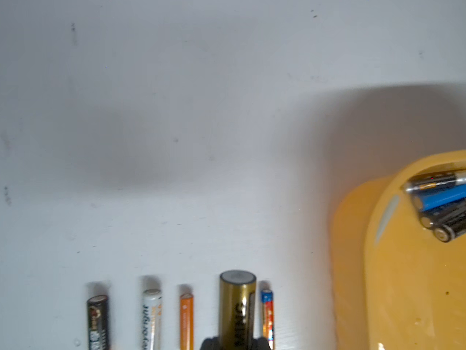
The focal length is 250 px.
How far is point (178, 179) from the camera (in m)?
0.184
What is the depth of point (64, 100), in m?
0.175
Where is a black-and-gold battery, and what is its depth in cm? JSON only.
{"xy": [97, 304], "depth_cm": 16.9}
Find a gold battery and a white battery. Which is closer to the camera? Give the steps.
Gold battery: at (238, 281), depth ≈ 8.0 cm
White battery: at (151, 295), depth ≈ 17.3 cm
Comparison: 8.0 < 17.3
Closer to the camera: gold battery
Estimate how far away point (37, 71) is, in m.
0.172
